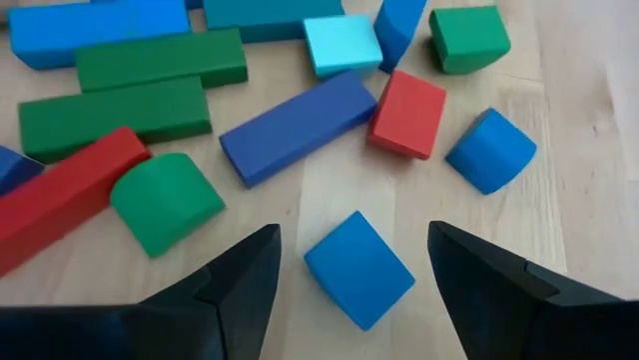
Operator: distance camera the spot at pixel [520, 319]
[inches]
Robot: 2.4 in.
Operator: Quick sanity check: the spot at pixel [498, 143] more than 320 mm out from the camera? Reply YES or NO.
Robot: NO.
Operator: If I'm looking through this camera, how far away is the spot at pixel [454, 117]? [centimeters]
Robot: 18.1 cm.
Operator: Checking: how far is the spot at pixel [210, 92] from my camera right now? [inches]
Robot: 6.4 in.
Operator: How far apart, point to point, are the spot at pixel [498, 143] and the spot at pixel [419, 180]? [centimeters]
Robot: 4.1 cm.
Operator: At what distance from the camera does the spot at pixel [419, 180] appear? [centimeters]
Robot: 16.6 cm.
